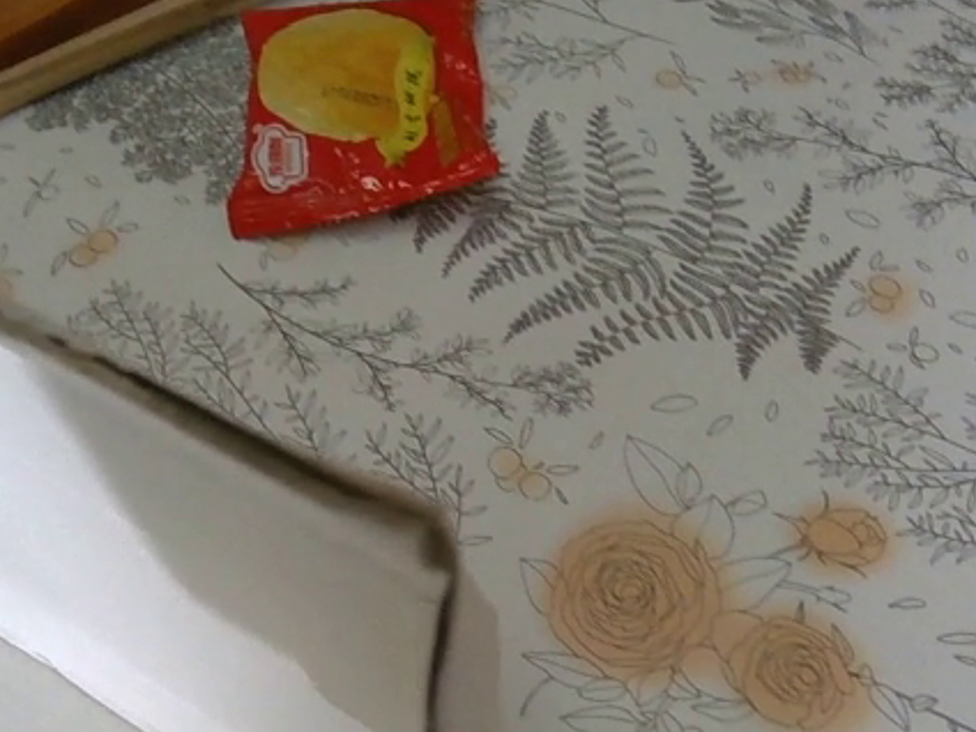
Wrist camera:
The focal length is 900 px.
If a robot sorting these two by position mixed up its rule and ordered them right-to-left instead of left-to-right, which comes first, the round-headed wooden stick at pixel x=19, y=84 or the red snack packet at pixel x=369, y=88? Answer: the red snack packet
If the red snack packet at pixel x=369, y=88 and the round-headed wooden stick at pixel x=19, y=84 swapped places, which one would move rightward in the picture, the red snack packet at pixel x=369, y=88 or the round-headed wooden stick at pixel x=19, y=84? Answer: the round-headed wooden stick
